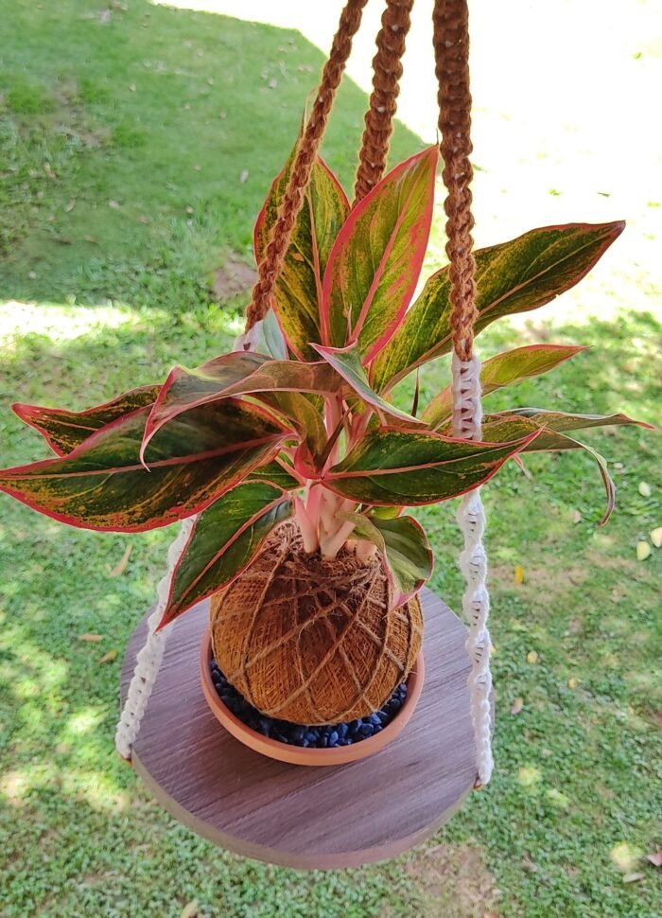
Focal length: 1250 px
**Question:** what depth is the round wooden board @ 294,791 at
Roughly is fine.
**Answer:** 33 in

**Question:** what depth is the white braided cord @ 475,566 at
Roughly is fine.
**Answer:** 31 in

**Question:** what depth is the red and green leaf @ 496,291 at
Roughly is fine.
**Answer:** 31 in

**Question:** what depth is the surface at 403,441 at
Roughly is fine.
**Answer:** 29 in

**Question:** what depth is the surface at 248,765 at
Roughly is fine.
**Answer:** 34 in

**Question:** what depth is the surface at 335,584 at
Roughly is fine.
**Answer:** 33 in

